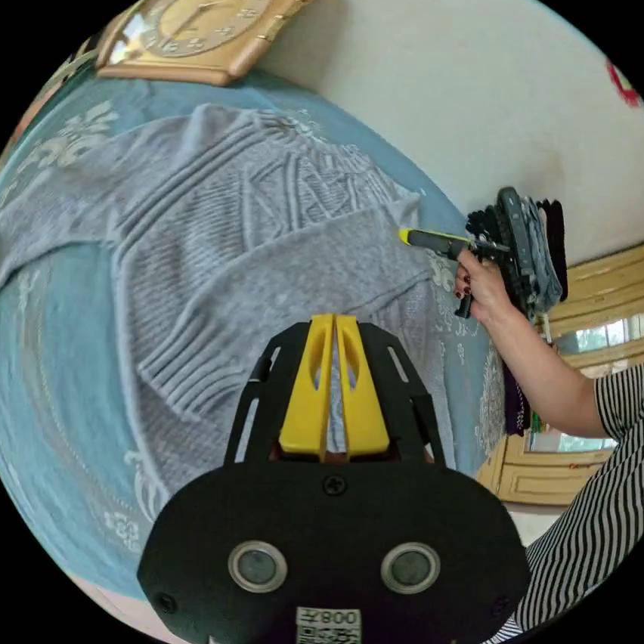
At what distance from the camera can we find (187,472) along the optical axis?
0.564ft

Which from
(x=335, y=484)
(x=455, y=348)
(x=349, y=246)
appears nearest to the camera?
(x=335, y=484)

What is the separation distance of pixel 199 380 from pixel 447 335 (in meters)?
0.59

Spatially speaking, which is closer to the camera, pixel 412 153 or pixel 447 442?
pixel 447 442

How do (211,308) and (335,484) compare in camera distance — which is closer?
(335,484)

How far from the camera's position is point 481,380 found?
0.65 m

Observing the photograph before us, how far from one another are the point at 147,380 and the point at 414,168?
97.6cm

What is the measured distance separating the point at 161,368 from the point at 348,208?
39.4cm

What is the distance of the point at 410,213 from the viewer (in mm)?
484

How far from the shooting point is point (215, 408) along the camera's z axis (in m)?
0.20

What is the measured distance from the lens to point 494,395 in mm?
738

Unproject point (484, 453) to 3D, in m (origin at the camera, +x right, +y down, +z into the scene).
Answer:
(0.671, 0.552, 0.616)

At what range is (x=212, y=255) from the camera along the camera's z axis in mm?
226

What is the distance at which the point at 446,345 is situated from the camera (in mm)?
521

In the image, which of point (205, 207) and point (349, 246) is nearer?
point (205, 207)

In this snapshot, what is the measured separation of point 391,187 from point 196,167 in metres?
0.45

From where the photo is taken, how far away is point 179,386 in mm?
186

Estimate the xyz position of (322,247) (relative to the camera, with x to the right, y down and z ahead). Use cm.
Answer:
(0.0, -11.7, 32.4)

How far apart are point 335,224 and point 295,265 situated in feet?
0.41

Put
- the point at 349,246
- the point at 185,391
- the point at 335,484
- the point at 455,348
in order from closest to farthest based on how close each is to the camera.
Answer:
1. the point at 335,484
2. the point at 185,391
3. the point at 349,246
4. the point at 455,348

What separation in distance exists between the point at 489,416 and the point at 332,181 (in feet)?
3.33

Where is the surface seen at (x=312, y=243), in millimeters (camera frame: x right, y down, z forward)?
(-15, -120, 314)

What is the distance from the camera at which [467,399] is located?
557 mm
